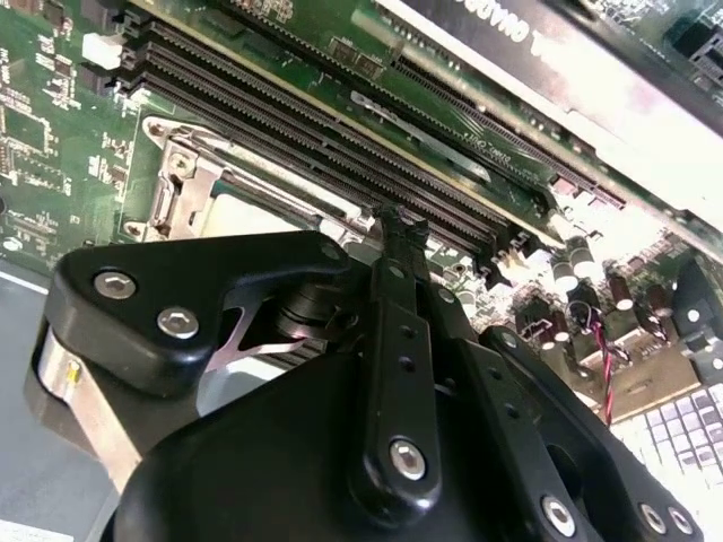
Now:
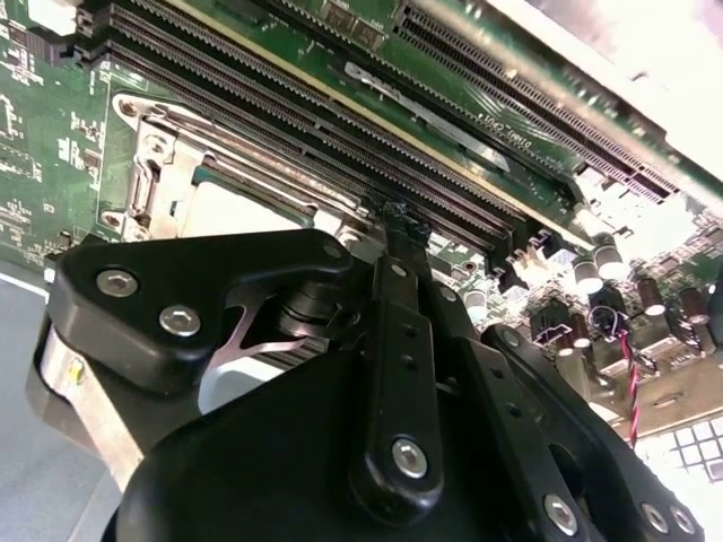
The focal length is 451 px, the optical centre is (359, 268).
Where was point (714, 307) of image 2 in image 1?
[678, 302]
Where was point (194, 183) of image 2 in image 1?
[213, 195]
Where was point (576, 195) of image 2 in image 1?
[550, 203]
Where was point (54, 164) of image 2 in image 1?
[84, 179]
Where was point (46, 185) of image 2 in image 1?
[75, 198]
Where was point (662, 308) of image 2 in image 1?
[630, 303]
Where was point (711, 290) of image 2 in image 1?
[673, 287]
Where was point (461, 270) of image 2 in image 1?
[452, 272]
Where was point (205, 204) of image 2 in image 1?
[221, 215]
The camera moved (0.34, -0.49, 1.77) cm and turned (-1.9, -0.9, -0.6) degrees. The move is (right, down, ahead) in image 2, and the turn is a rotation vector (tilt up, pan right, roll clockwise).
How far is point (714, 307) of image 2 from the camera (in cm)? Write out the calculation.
Same point in image 1: (678, 302)
Lens distortion: small
Without the rotation = (678, 302) rotated by (1.9, 0.9, 0.6) degrees = (688, 291)
Disparity in x = 688 - 714 = -26 px
Pixels from centre = 688 - 359 = 329 px
Depth = (focal length × move right - pixels from centre × move ahead) / disparity = (451 × 0.34 - 329 × 1.77) / (-26) = (153.34 - 582.33) / (-26) = -428.99 / (-26) = 16.5 cm
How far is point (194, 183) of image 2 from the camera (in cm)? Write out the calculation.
Same point in image 1: (213, 195)
Lens distortion: small
Without the rotation = (213, 195) rotated by (1.9, 0.9, 0.6) degrees = (221, 178)
Disparity in x = 221 - 194 = 27 px
Pixels from centre = 221 - 359 = -138 px
Depth = (focal length × move right - pixels from centre × move ahead) / disparity = (451 × 0.34 - (-138) × 1.77) / 27 = (153.34 - (-244.26)) / 27 = 397.6 / 27 = 14.7 cm
